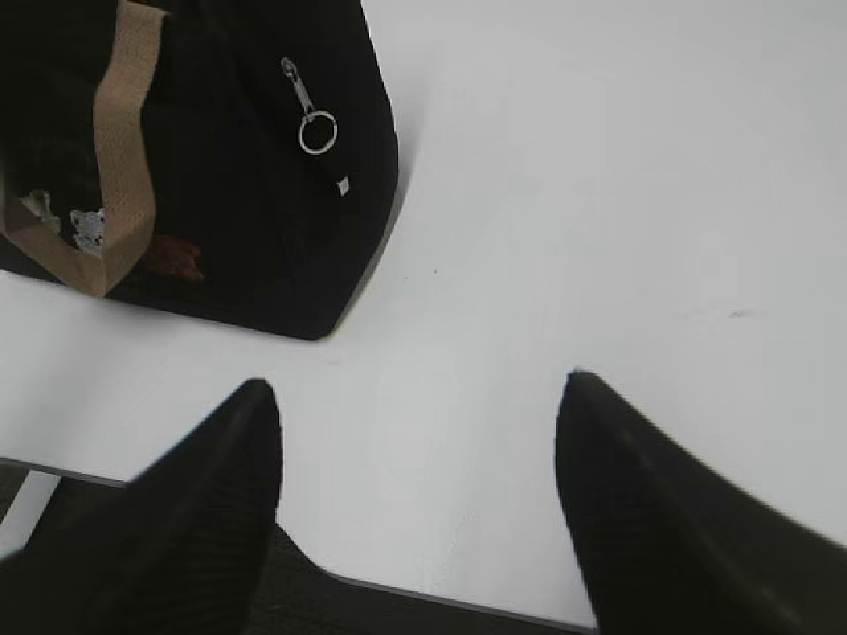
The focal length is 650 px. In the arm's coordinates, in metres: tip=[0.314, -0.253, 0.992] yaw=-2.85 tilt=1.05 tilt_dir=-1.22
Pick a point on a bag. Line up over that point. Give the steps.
Bag: at (199, 146)
Going straight down, the gripper lands at: (467, 626)
Error right in the picture ≈ -0.106 m
Error up in the picture ≈ 0.180 m
Picture right, in the arm's axes = (cos(yaw), sin(yaw)) = (cos(-2.85), sin(-2.85)) = (-0.958, -0.287)
Picture up, in the arm's axes = (-sin(yaw), cos(yaw)) = (0.287, -0.958)
Move = error right × picture right + error up × picture up = -0.106 × (-0.958, -0.287) + 0.180 × (0.287, -0.958) = (0.153, -0.142) m
New position = tip + move = (0.314, -0.253) + (0.153, -0.142) = (0.467, -0.395) m
Length of the move = √(0.153² + (-0.142)²) = 0.209 m
Lined up already (within 0.02 m)? 0.209 ≥ 0.02, so no
